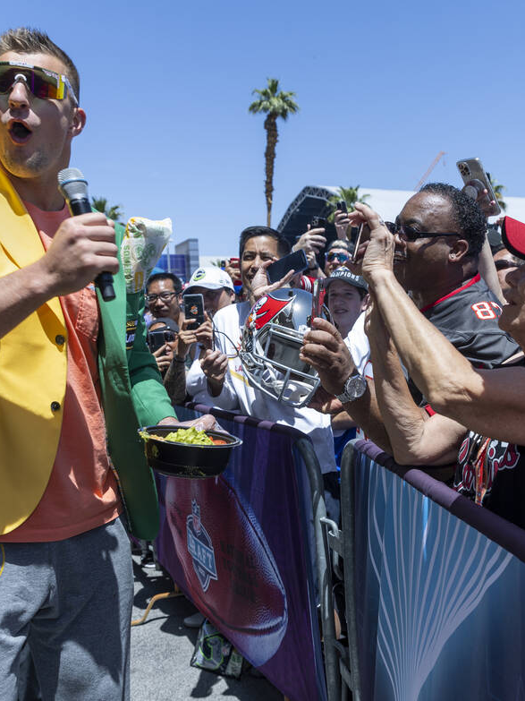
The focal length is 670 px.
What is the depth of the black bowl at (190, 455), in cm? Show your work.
Endpoints: (140, 430), (240, 444)
Real size ≈ 32.0 cm
Size in the image = √((240 - 140)² + (444 - 430)²) = 101 px
Distance from the camera = focal length × real size / size in the image = 670 × 32.0 / 101 = 212.3 cm
